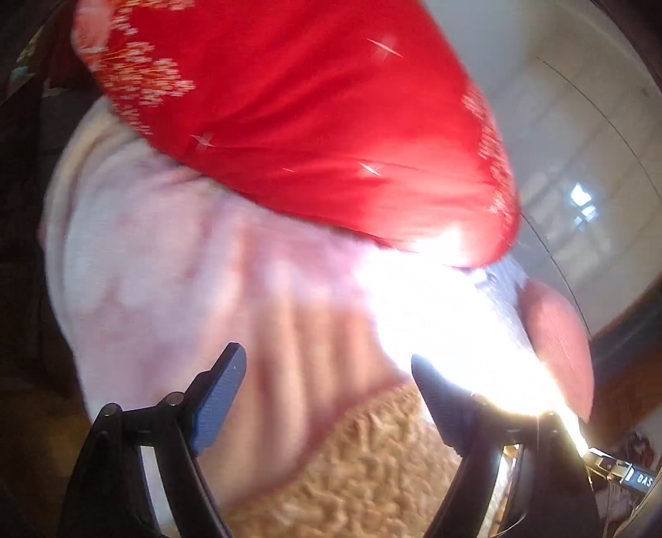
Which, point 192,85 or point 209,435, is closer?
point 209,435

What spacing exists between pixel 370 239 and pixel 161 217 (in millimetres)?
224

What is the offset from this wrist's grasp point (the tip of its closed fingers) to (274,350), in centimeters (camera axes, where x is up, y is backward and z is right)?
(-1.1, -2.0, -3.4)

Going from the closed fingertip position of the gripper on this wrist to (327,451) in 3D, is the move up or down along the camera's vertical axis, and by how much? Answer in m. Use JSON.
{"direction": "down", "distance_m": 0.067}

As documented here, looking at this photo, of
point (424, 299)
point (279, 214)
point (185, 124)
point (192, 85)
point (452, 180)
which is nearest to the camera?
point (192, 85)

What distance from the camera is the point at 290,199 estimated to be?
21.7cm

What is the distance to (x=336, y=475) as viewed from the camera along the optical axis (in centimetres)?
11.3

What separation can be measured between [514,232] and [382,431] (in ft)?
1.214

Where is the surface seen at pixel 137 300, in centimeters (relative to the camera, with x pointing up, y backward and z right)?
(-1.3, -11.0, -10.5)

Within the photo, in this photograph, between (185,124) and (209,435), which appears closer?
(209,435)

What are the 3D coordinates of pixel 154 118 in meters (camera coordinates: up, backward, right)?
(0.111, -0.121, -0.123)

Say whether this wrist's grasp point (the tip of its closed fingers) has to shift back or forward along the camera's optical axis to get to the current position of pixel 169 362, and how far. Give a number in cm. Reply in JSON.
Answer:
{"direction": "back", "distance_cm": 2.6}

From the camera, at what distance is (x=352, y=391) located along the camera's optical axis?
16.1cm

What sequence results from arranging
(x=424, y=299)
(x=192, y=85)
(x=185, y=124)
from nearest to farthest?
1. (x=192, y=85)
2. (x=185, y=124)
3. (x=424, y=299)

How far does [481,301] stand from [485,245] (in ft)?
0.456

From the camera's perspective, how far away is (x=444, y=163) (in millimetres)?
180

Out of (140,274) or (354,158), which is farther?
(354,158)

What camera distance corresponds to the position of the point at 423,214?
0.759 feet

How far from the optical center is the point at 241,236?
7.57 inches

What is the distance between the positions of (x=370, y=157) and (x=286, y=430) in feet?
0.619

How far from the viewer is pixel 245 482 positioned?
90 mm

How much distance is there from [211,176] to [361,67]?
0.154m

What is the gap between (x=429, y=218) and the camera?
0.778 ft

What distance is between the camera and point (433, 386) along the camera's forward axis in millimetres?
86

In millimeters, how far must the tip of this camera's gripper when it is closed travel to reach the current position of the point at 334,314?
71

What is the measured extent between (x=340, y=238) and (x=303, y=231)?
45 millimetres

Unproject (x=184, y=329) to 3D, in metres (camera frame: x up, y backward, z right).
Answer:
(-0.029, -0.120, -0.079)
